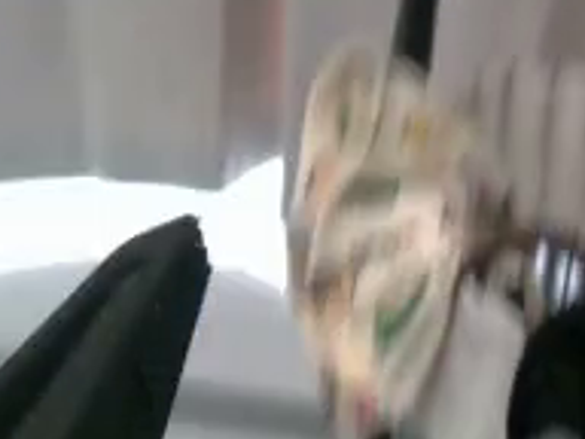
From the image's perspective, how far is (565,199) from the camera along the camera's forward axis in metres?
0.792

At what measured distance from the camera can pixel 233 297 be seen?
1171 mm

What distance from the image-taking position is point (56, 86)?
122.0 cm

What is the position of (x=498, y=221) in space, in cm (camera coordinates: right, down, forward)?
(12.5, 0.0, 58.7)

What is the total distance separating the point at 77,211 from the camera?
1.270 m

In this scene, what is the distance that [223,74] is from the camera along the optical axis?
114.9 centimetres

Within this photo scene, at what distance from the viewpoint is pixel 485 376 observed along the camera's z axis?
0.511 meters

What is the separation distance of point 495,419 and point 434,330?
0.058m

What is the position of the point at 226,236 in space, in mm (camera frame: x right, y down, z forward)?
(-72, 20, 1232)

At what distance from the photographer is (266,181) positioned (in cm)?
122.2

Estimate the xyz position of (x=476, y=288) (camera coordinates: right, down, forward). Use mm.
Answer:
(97, 35, 510)

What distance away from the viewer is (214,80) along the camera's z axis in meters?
1.156

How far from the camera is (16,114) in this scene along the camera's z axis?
1.242m
